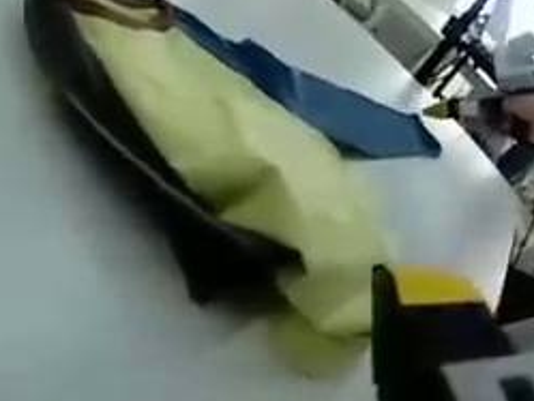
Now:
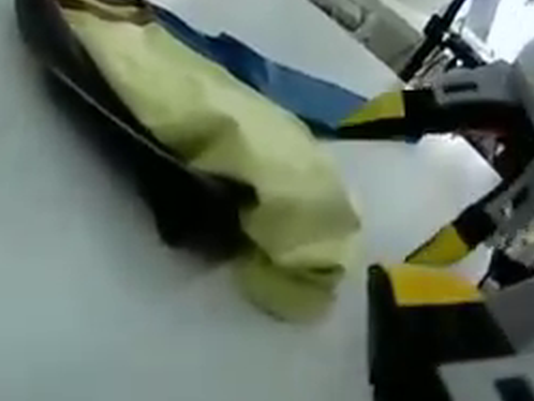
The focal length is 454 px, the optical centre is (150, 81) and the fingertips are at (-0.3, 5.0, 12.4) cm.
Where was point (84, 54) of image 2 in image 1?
[103, 76]
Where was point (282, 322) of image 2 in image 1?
[314, 379]
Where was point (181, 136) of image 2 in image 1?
[213, 182]
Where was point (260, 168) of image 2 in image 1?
[302, 225]
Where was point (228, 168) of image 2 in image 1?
[266, 222]
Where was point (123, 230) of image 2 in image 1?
[146, 278]
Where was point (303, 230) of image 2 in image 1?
[343, 289]
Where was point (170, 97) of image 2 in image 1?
[201, 132]
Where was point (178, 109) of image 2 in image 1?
[211, 148]
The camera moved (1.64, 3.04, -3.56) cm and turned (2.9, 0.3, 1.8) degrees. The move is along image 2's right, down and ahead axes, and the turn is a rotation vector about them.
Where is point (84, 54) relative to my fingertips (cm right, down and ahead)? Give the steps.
In image 1: (103, 76)
Lens distortion: small
With the camera's turn undone = (103, 76) rotated by (-2.9, -0.3, -1.8) degrees = (101, 101)
Parallax in y = 101 - 54 = 47 px
Pixels from centre = 101 - 81 = 20 px
Depth = (focal length × move down - pixels from centre × move ahead) / parallax = (454 × 3.04 - 20 × (-3.56)) / 47 = (1380.16 - (-71.2)) / 47 = 1451.36 / 47 = 30.9 cm
Right of the camera = (x - centre x) × depth / focal length = (84 - 150) × 30.9 / 454 = -4.5 cm
Down from the camera = (y - centre y) × depth / focal length = (54 - 81) × 30.9 / 454 = -1.8 cm
Offset = (right, down, depth) - fingertips = (-4.5, -1.8, 30.9) - (-0.3, 5.0, 12.4) = (-4.2, -6.8, 18.5) cm
Between the fingers? no
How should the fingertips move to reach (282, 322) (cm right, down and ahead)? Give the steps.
In image 1: (314, 379)
Lens distortion: too large to triangulate
Estimated depth ≈ 22.6 cm
Right of the camera ≈ 7.5 cm
Down from the camera ≈ 13.8 cm
Offset = (right, down, depth) - fingertips = (7.5, 13.8, 22.6) - (-0.3, 5.0, 12.4) = (7.8, 8.8, 10.2) cm
Between the fingers? no
